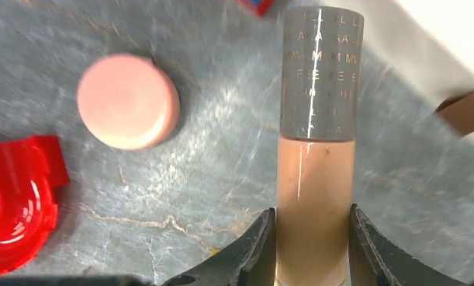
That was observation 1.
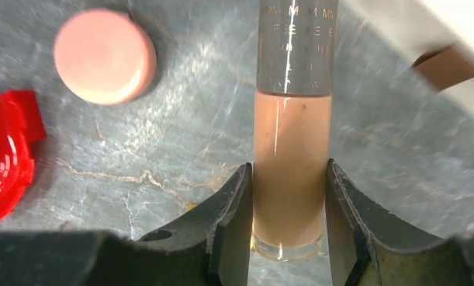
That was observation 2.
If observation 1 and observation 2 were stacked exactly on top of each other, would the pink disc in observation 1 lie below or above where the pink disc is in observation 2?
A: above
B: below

B

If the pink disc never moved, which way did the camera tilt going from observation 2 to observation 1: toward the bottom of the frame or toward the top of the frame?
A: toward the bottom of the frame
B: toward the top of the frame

B

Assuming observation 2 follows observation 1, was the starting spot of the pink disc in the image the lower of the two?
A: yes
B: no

A

